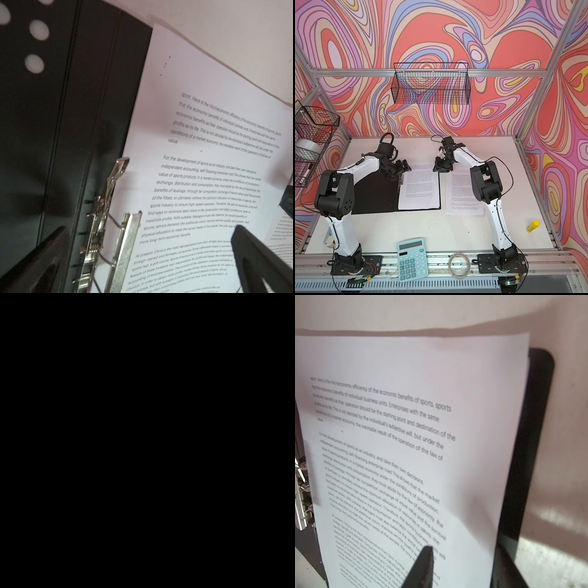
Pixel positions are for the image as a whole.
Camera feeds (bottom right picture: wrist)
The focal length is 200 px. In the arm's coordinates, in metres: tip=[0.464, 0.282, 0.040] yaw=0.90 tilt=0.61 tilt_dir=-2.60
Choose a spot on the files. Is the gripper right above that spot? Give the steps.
Files: at (401, 449)
Where the gripper would land: (478, 530)
Gap right in the picture ≈ -0.054 m
Gap up in the picture ≈ 0.035 m
Picture right, in the arm's axes = (cos(yaw), sin(yaw)) = (cos(0.90), sin(0.90)) = (0.622, 0.783)
Picture up, in the arm's axes = (-sin(yaw), cos(yaw)) = (-0.783, 0.622)
Move = gap right × picture right + gap up × picture up = -0.054 × (0.622, 0.783) + 0.035 × (-0.783, 0.622) = (-0.061, -0.021) m
New position = tip + move = (0.464, 0.282) + (-0.061, -0.021) = (0.403, 0.261) m
Distance to move = √((-0.061)² + (-0.021)²) = 0.065 m
Lined up (within 0.02 m)? 0.065 ≥ 0.02, so no
